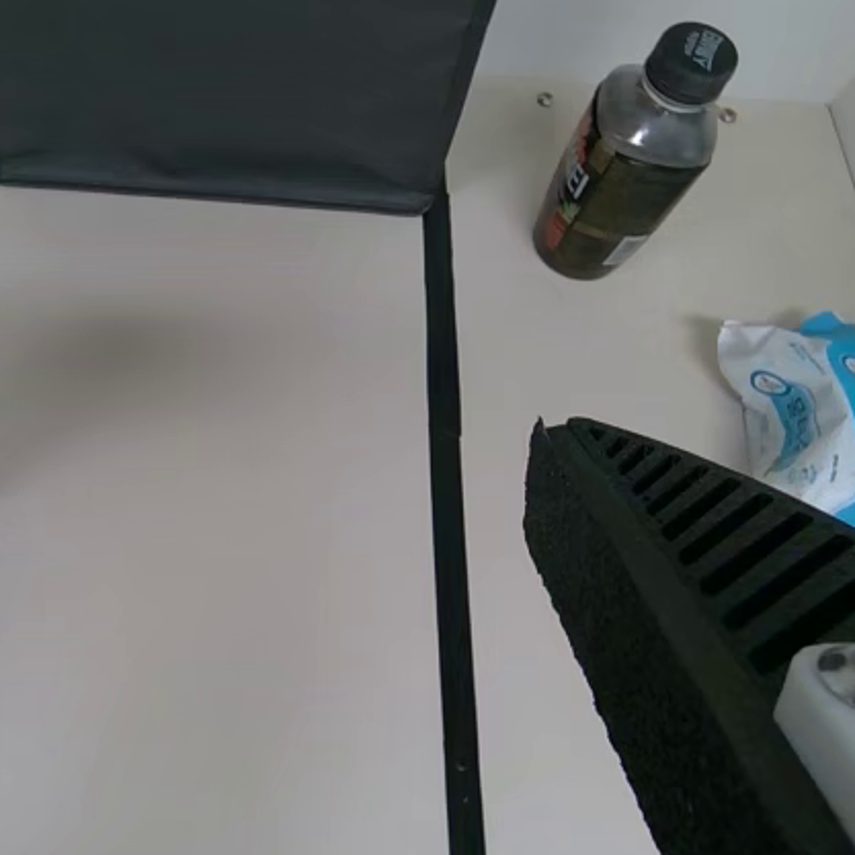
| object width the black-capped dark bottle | 2.7 in. |
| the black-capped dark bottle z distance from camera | 16.4 in. |
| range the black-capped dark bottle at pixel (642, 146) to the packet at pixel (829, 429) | 7.1 in. |
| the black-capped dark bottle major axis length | 6.5 in. |
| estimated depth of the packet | 16.7 in. |
